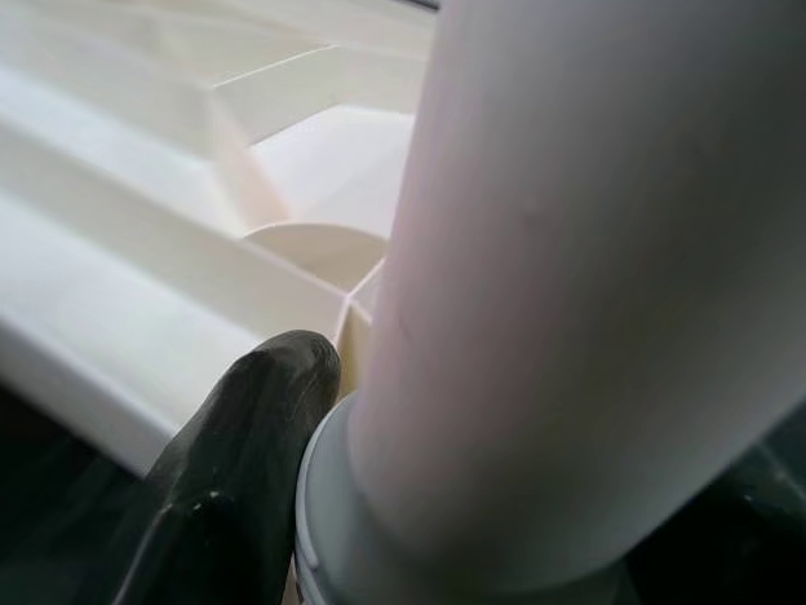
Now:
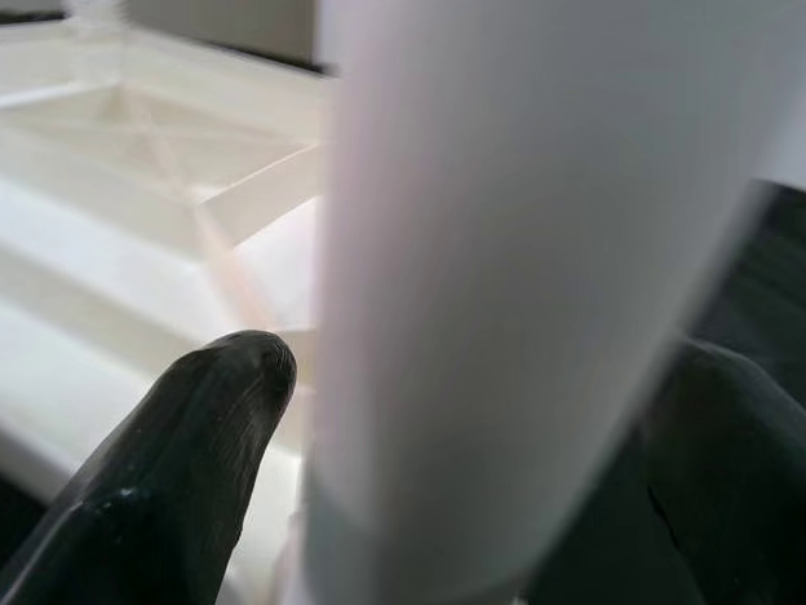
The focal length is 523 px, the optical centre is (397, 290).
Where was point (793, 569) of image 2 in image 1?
on the gripper
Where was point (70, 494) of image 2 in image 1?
on the gripper
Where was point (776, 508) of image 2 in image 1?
on the gripper
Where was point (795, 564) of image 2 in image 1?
on the gripper
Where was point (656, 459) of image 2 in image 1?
on the gripper
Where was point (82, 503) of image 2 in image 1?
on the gripper
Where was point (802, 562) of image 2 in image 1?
on the gripper
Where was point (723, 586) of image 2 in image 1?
out of view
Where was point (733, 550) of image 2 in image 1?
out of view
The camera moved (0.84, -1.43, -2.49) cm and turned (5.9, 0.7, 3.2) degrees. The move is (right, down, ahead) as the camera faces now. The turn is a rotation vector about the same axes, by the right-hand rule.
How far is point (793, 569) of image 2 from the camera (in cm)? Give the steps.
Match in image 1: it moves with the camera, so can't triangulate
Depth ≈ 5.8 cm
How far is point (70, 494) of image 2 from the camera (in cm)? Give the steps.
Match in image 1: it moves with the camera, so can't triangulate
Depth ≈ 5.8 cm
